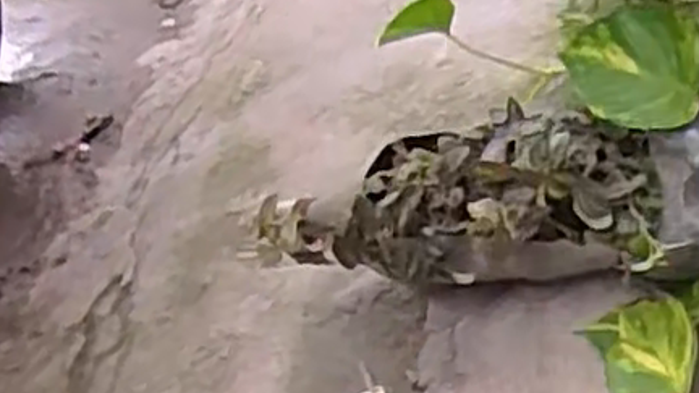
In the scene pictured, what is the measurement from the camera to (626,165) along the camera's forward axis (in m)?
0.583

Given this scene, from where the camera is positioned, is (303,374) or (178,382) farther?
(178,382)

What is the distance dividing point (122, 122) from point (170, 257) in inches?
15.24

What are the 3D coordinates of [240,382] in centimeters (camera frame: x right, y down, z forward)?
(-7.5, 13.1, 76.2)

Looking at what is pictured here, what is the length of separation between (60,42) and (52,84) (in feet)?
0.445

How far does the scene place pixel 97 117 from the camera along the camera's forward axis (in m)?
1.352

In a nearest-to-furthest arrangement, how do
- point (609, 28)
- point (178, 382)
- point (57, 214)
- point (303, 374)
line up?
point (609, 28) < point (303, 374) < point (178, 382) < point (57, 214)

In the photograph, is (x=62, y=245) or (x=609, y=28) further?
(x=62, y=245)

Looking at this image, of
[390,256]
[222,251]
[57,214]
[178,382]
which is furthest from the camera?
[57,214]

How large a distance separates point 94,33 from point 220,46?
301mm

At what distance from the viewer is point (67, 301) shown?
1.059m

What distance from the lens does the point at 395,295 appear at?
0.747 meters

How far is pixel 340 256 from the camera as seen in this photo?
70.3 cm

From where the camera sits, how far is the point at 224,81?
4.163 feet

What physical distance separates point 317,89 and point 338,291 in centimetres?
38.5

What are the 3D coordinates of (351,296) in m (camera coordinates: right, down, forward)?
(0.003, 0.072, 0.765)

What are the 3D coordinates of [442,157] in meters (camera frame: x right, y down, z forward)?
(0.059, -0.024, 0.664)

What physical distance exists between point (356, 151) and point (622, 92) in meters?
0.382

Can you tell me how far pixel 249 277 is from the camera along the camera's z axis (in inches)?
34.32

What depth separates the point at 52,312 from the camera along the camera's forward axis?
106.0 cm

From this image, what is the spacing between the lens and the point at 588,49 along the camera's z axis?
0.613 meters

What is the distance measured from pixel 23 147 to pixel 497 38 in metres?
0.646

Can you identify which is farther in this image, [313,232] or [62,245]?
[62,245]
